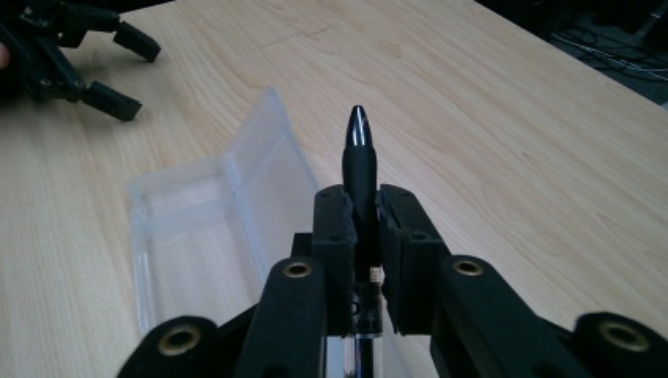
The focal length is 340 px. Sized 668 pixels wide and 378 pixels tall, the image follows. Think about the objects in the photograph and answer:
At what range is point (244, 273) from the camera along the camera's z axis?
9.21 inches

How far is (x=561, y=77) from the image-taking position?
38.0 centimetres

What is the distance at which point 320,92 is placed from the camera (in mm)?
348

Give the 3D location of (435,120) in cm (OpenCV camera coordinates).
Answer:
(9.9, -6.6, 33.2)

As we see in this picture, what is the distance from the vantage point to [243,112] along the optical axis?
12.85 inches

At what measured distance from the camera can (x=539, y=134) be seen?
32.6 centimetres

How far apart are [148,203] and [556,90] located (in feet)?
1.36

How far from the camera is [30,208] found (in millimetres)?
256

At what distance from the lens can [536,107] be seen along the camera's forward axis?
13.70 inches

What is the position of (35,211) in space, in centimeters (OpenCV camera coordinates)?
(-22.3, 1.7, 25.4)

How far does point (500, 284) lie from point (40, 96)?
33.6 centimetres

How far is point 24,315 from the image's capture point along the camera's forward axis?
0.695ft

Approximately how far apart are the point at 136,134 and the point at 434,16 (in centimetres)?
38.3

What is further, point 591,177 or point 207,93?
point 207,93

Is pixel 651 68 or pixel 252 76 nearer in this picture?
pixel 252 76

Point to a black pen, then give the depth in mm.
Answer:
(359,161), 101 mm

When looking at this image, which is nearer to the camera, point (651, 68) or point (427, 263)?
point (427, 263)

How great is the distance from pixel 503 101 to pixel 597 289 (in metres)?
0.20
